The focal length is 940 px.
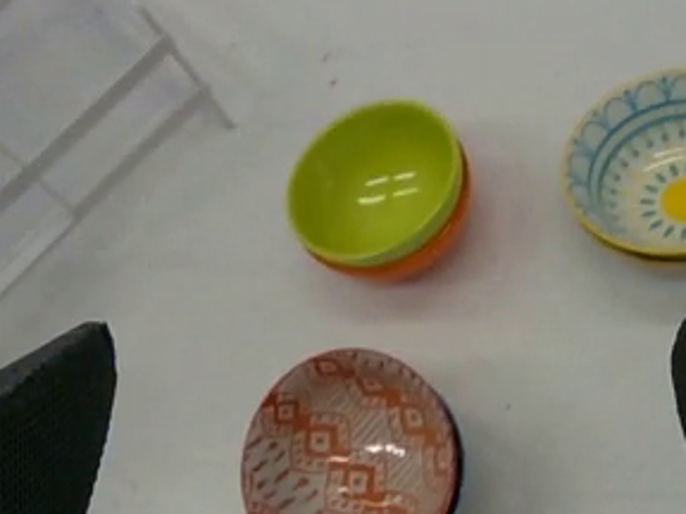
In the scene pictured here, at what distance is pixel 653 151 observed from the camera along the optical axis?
1.745ft

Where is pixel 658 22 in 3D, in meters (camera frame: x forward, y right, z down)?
(0.607, 0.211, -0.157)

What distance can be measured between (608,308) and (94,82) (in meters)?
0.474

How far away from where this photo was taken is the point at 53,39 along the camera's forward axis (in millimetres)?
834

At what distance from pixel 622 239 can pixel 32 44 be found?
583 millimetres

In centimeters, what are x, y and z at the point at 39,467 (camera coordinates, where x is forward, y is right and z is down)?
(12.4, -3.9, 2.7)

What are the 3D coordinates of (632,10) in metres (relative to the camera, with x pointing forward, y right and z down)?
(0.619, 0.197, -0.168)

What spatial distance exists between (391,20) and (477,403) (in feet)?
1.020

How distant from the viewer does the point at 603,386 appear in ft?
1.679

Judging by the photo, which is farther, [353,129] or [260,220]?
[260,220]

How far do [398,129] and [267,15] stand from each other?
0.229 m

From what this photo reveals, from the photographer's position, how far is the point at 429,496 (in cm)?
48.0

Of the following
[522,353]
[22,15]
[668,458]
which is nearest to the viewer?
[668,458]

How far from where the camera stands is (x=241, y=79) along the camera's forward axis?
72.9 centimetres

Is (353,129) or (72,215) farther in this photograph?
(72,215)

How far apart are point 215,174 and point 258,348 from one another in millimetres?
151

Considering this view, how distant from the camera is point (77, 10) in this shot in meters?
0.840

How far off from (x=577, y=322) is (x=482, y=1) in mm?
266

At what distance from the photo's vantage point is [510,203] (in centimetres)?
58.7

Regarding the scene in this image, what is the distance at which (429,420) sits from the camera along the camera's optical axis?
1.585 feet

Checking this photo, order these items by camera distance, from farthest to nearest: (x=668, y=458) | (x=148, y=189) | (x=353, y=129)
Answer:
(x=148, y=189), (x=353, y=129), (x=668, y=458)

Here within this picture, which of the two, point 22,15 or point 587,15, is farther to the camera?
point 22,15

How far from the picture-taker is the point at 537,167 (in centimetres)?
59.1
